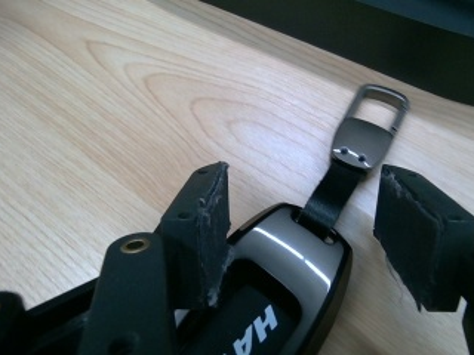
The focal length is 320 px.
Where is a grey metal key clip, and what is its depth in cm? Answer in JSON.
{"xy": [360, 145], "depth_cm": 10.4}
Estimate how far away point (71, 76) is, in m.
0.157
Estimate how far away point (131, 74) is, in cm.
15.4
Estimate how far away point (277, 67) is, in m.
0.148
